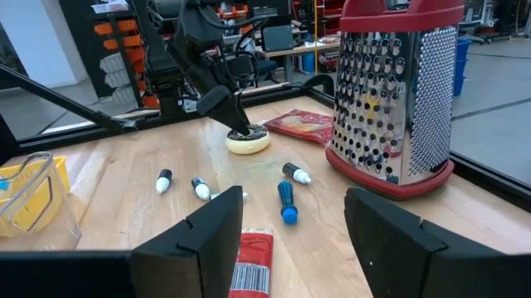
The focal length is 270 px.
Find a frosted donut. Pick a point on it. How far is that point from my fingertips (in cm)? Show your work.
Where the fingertips would meet: at (292, 195), depth ~ 10.9 cm
Frosted donut: at (244, 145), depth ~ 47.2 cm
Ahead = object depth - fingertip depth = 47.2 - 10.9 = 36.3 cm
Right of the fingertips ~ -5.0 cm
Down from the fingertips ~ -2.6 cm
Total distance = sqrt(ahead**2 + right**2 + down**2) = sqrt(36.3**2 + (-5.0)**2 + (-2.6)**2) = 36.7 cm
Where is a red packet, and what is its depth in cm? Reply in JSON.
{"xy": [303, 124], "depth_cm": 53.4}
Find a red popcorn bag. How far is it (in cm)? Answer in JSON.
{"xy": [251, 276], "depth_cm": 23.7}
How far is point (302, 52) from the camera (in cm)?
224.3
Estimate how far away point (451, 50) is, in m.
0.268
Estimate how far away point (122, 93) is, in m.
2.518
